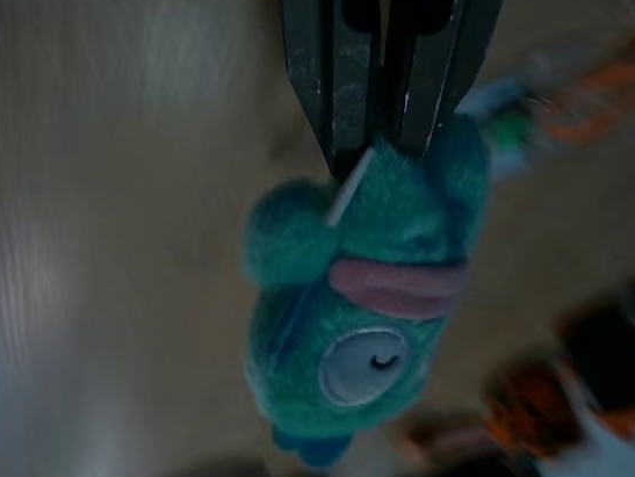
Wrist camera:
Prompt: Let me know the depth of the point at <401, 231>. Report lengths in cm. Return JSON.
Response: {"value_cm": 9.9}

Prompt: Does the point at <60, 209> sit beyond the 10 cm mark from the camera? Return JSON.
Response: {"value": true}

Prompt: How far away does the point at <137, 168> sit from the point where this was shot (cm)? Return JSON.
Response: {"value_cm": 19.9}

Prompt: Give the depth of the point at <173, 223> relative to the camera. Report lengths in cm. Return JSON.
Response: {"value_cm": 22.8}

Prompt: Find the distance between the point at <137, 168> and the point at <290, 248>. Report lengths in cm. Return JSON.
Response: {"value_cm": 12.8}

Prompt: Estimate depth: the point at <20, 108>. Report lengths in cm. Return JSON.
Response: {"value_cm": 16.8}

